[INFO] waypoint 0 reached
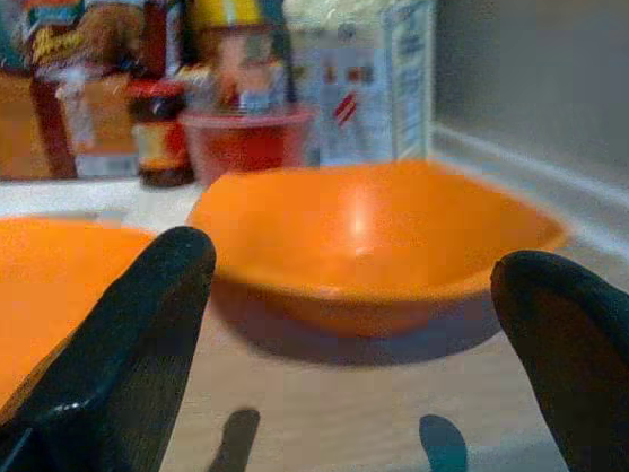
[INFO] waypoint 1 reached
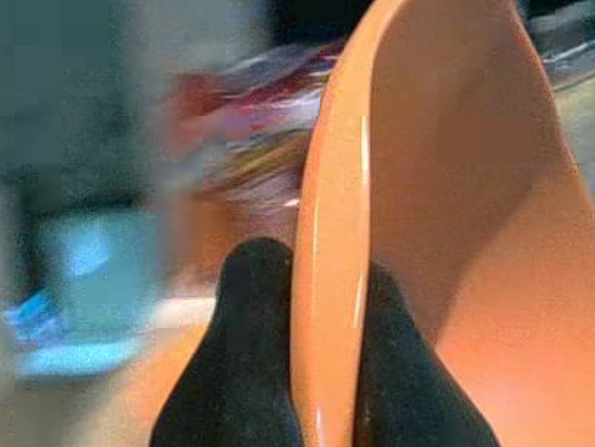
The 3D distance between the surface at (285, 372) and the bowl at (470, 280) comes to 108 millimetres.
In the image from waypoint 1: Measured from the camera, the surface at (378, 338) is 66 millimetres away.
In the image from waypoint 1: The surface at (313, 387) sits 62 millimetres from the camera.
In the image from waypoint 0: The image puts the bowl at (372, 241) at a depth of 310 millimetres.
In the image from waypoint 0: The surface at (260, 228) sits 292 millimetres from the camera.
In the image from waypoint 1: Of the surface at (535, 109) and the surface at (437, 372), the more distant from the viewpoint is the surface at (535, 109).
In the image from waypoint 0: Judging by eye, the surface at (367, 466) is 166 millimetres from the camera.
